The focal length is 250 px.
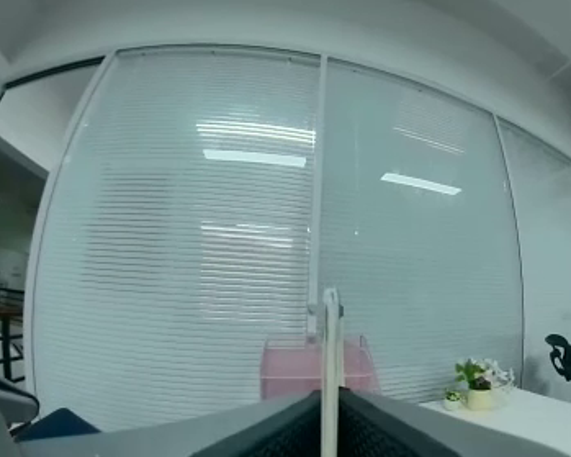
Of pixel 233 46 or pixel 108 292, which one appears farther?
pixel 233 46

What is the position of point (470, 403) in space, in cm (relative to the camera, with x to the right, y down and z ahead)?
(62.6, 60.9, 57.7)

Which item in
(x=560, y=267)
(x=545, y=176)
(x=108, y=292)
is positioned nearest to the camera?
(x=108, y=292)

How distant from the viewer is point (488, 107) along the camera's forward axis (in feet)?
3.79

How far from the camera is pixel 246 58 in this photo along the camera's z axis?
109.6 cm

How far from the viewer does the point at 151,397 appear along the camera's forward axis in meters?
0.68

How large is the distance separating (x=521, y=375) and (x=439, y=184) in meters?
1.05

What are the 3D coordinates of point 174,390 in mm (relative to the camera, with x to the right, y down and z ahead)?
(-384, 510, 695)

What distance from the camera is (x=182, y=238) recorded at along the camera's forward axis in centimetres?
84.6

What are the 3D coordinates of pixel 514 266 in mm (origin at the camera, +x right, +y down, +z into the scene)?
(1111, 159, 882)

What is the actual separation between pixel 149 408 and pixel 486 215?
1.60 meters

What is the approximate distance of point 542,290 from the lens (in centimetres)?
85.8

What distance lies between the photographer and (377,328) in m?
0.78

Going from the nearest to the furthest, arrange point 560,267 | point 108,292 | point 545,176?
point 108,292, point 560,267, point 545,176

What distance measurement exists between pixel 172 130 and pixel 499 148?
1668 mm

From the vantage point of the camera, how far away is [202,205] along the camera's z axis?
0.88 m

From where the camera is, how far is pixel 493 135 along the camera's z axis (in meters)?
1.10

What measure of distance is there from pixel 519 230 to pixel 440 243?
578 mm

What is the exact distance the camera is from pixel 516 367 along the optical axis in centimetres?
74.0

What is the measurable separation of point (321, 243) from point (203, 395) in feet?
2.12

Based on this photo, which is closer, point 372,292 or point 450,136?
point 372,292

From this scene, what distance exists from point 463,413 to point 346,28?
6.349 ft

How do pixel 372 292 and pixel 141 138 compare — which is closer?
pixel 372 292
